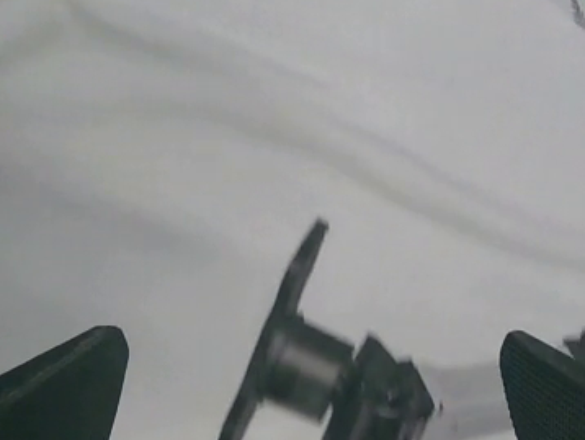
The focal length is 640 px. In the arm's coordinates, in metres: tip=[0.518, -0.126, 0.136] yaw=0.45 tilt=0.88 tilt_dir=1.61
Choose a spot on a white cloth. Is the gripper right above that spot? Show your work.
White cloth: at (128, 72)
Where the gripper would land: (187, 287)
Offset right in the image ≈ -0.022 m
Offset up in the image ≈ 0.081 m
Image right, in the arm's axes = (cos(yaw), sin(yaw)) = (cos(0.45), sin(0.45)) = (0.900, 0.435)
Image up, in the arm's axes = (-sin(yaw), cos(yaw)) = (-0.435, 0.900)
Move = offset right × image right + offset up × image up = -0.022 × (0.900, 0.435) + 0.081 × (-0.435, 0.900) = (-0.055, 0.063) m
New position = tip + move = (0.518, -0.126) + (-0.055, 0.063) = (0.463, -0.063) m
Length of the move = √((-0.055)² + 0.063²) = 0.084 m
Lined up (within 0.02 m)? 0.084 ≥ 0.02, so no
